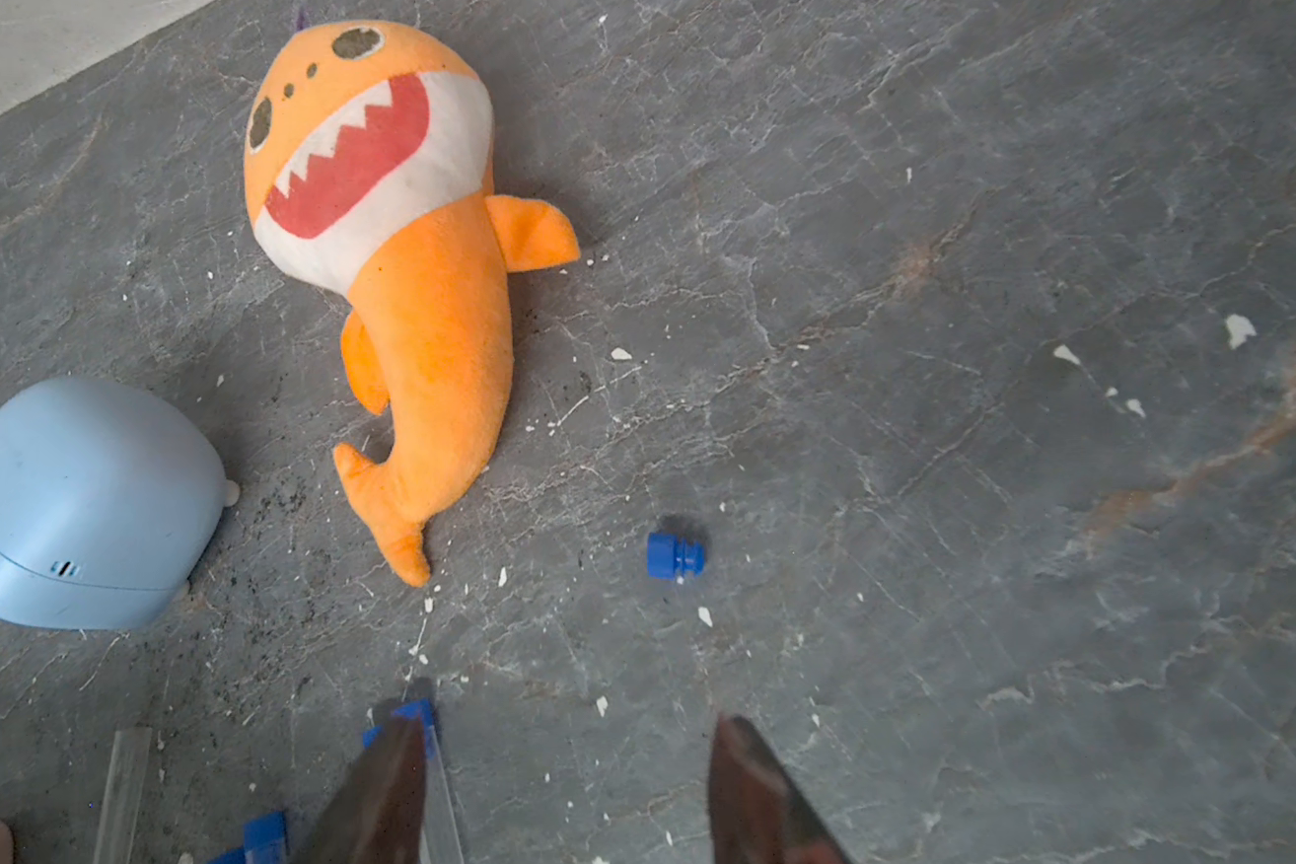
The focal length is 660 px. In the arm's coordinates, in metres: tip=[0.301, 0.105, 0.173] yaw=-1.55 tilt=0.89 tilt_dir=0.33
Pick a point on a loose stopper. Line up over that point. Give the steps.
Loose stopper: pixel (674, 556)
Where the gripper would land: (736, 686)
Offset right in the picture: about -0.017 m
Offset up in the picture: about 0.040 m
Picture right, in the arm's axes = (cos(yaw), sin(yaw)) = (cos(-1.55), sin(-1.55)) = (0.021, -1.000)
Picture up, in the arm's axes = (-sin(yaw), cos(yaw)) = (1.000, 0.021)
Move = offset right * picture right + offset up * picture up = -0.017 * (0.021, -1.000) + 0.040 * (1.000, 0.021) = (0.040, 0.018) m
Goal = tip + move = (0.301, 0.105) + (0.040, 0.018) = (0.341, 0.123) m
Length of the move = sqrt(0.040^2 + 0.018^2) = 0.044 m
Lined up before moving (within 0.02 m)? 0.044 >= 0.02, so no
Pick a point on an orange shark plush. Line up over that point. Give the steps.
Orange shark plush: pixel (399, 266)
Where the gripper would land: (736, 686)
Offset right in the picture: about -0.108 m
Offset up in the picture: about 0.140 m
Picture right, in the arm's axes = (cos(yaw), sin(yaw)) = (cos(-1.55), sin(-1.55)) = (0.021, -1.000)
Picture up, in the arm's axes = (-sin(yaw), cos(yaw)) = (1.000, 0.021)
Move = offset right * picture right + offset up * picture up = -0.108 * (0.021, -1.000) + 0.140 * (1.000, 0.021) = (0.138, 0.111) m
Goal = tip + move = (0.301, 0.105) + (0.138, 0.111) = (0.439, 0.216) m
Length of the move = sqrt(0.138^2 + 0.111^2) = 0.177 m
Lined up before moving (within 0.02 m)? 0.177 >= 0.02, so no
